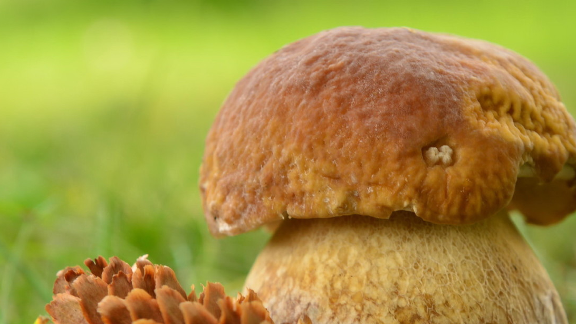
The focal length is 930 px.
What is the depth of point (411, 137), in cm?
24.4
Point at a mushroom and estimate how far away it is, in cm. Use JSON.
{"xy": [399, 196], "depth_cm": 24.4}
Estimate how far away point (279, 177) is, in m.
0.25
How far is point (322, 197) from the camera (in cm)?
24.7
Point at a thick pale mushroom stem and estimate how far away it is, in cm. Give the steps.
Pixel: (412, 295)
Endpoints: (252, 269), (564, 318)
Size in pixels = √((564 − 252)² + (318 − 269)²) = 316 px
True size ≈ 9.0 cm
Depth = focal length × true size ÷ size in pixels = 930 × 9.0 ÷ 316 = 26.5 cm
